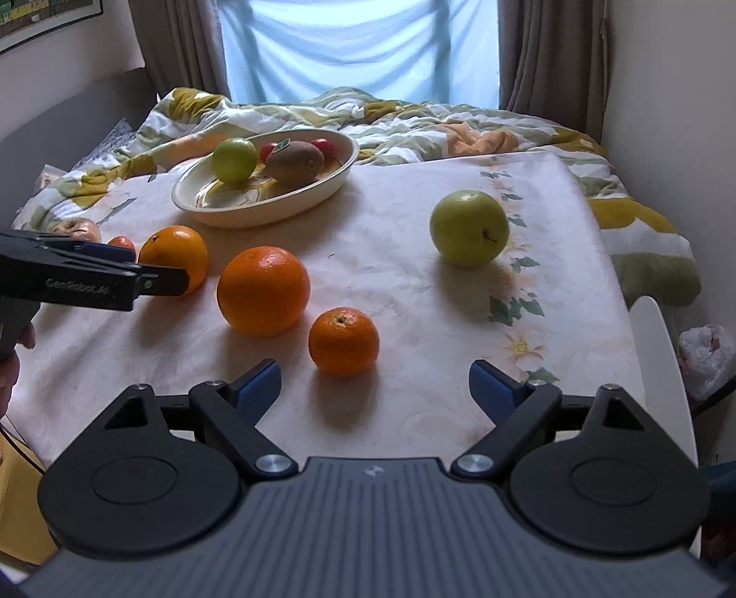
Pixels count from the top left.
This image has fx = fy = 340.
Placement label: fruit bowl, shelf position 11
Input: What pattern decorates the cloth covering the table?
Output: The tablecloth is decorated with flowers and green leaves.
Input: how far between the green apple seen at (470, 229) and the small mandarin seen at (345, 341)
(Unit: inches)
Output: 4.2 in
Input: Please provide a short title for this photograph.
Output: Gripper Facing Fruit on a Table
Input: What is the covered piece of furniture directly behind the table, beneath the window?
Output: A bed
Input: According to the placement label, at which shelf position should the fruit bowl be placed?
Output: The fruit bowl should be placed at shelf position 11.
